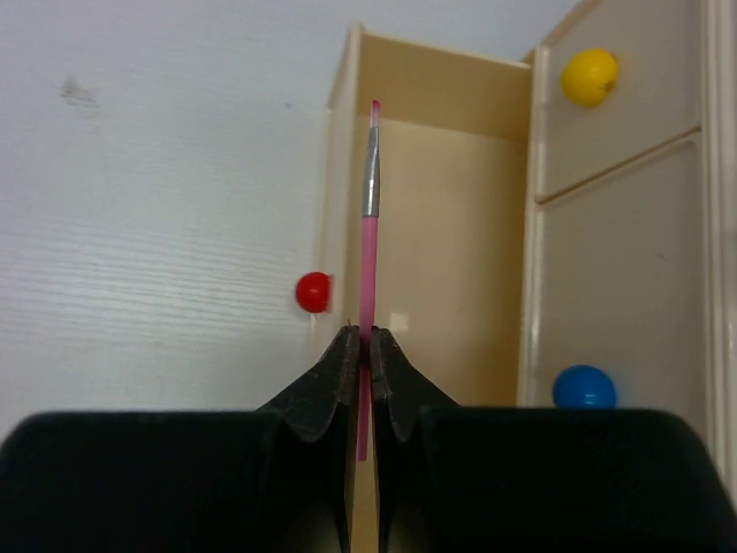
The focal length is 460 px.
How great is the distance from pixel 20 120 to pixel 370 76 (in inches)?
6.85

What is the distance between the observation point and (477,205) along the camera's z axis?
274 mm

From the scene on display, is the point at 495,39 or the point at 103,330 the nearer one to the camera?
the point at 103,330

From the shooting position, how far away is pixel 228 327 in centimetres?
23.3

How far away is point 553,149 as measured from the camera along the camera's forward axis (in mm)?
188

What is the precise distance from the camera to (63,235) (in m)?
0.220

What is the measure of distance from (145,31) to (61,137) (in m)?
0.073

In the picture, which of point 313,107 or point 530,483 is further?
point 313,107

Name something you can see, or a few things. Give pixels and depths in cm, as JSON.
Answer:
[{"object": "red knob", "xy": [312, 292], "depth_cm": 20.4}, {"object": "pink brush", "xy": [369, 265], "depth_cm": 14.8}]

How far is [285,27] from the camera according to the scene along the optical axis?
0.261m

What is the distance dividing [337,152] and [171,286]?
0.352 feet

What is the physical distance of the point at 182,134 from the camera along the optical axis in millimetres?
239

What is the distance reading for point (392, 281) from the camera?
0.257 m

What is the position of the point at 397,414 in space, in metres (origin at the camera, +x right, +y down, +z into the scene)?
(0.006, 0.024, 0.077)

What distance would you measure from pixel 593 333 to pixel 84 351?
224mm

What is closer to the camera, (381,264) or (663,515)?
(663,515)

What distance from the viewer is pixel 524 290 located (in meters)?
0.194

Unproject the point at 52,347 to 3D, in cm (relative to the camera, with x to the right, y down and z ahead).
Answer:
(-14.8, 3.4, 21.3)
